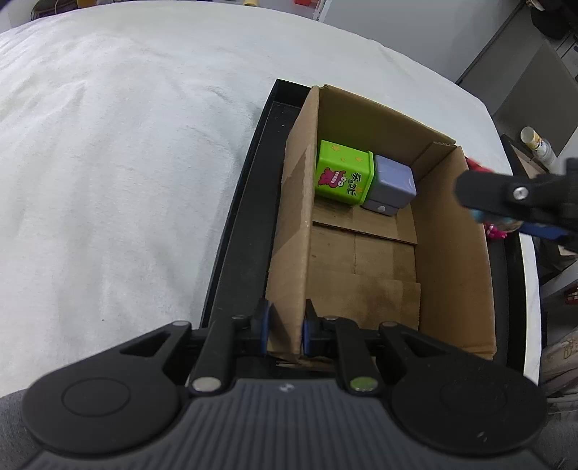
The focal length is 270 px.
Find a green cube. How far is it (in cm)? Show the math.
Pixel: (343, 173)
Endpoints: (336, 200), (349, 147)
Apparent size = sqrt((349 - 336)^2 + (200 - 147)^2) = 55 px
True size ≈ 4.6 cm
Distance = focal length * true size / apparent size = 270 * 4.6 / 55 = 22.6 cm
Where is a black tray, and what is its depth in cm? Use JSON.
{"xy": [245, 216], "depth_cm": 22.8}
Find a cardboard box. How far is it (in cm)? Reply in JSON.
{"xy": [451, 253], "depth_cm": 19.6}
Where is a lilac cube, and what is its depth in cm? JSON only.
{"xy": [393, 184], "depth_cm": 21.8}
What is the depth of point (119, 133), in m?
0.230
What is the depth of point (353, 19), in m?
1.044
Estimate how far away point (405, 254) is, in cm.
24.8
